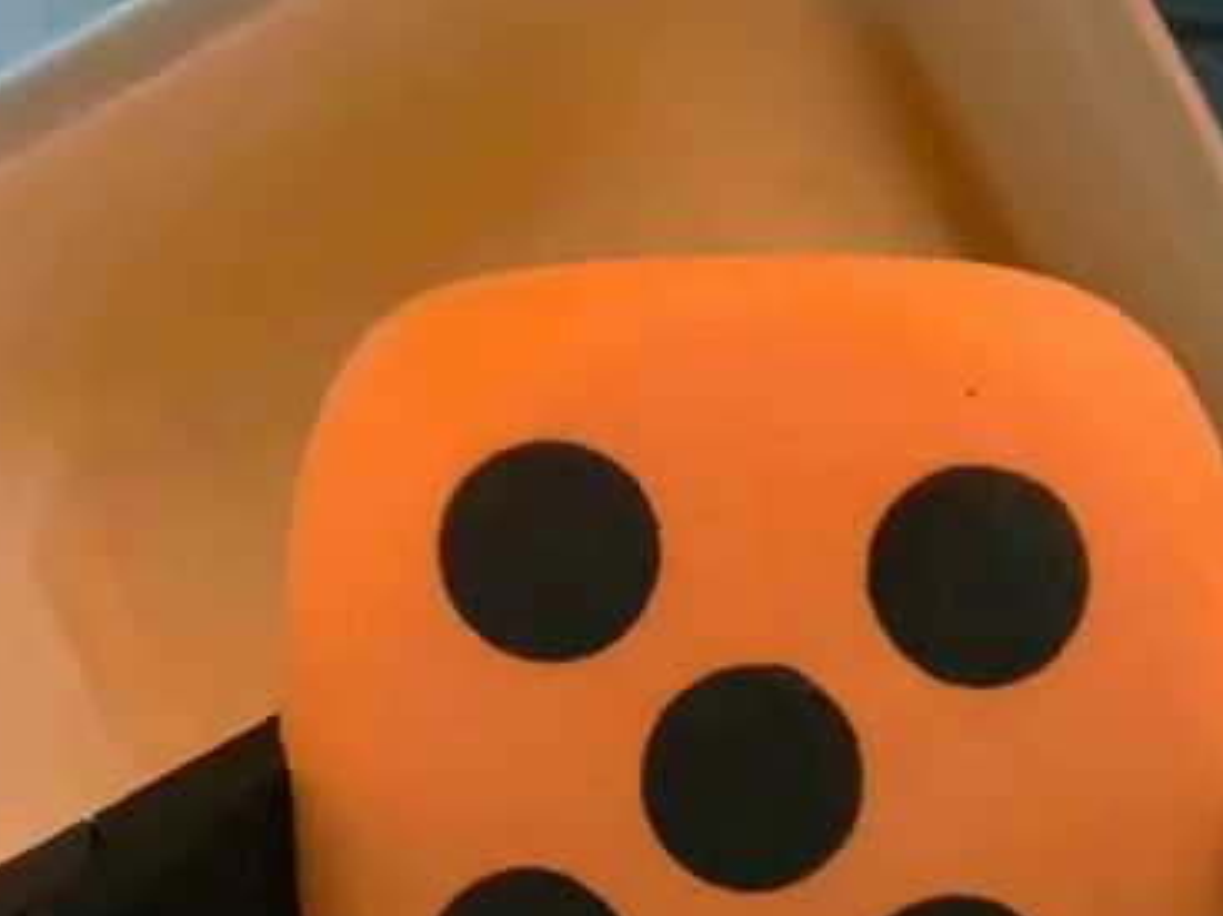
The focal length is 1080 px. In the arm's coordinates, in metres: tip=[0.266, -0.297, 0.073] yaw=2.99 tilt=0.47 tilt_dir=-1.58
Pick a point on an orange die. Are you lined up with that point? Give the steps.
Orange die: pixel (761, 694)
Spot straight below the gripper: (748, 732)
Gap right in the image ≈ 0.000 m
Gap up in the image ≈ 0.004 m
Image right, in the arm's axes = (cos(yaw), sin(yaw)) = (cos(2.99), sin(2.99)) = (-0.989, 0.151)
Image up, in the arm's axes = (-sin(yaw), cos(yaw)) = (-0.151, -0.989)
Move = gap right × image right + gap up × image up = 0.000 × (-0.989, 0.151) + 0.004 × (-0.151, -0.989) = (-0.001, -0.004) m
Target = tip + move = (0.266, -0.297) + (-0.001, -0.004) = (0.265, -0.301) m
Length of the move = √((-0.001)² + (-0.004)²) = 0.004 m
Lined up (within 0.02 m)? 0.004 < 0.02, so yes
